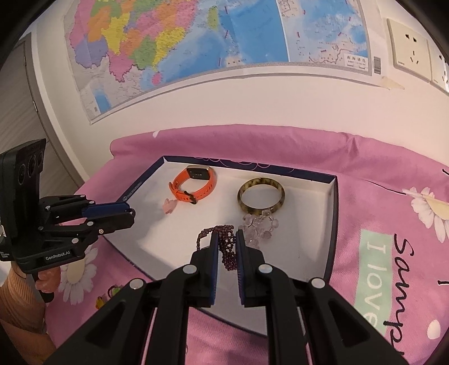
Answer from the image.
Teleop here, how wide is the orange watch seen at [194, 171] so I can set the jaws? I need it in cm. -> 6.9cm
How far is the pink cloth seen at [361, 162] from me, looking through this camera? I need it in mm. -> 220mm
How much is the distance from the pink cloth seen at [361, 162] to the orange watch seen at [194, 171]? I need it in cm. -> 28.3cm
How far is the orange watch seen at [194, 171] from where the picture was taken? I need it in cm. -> 27.0cm
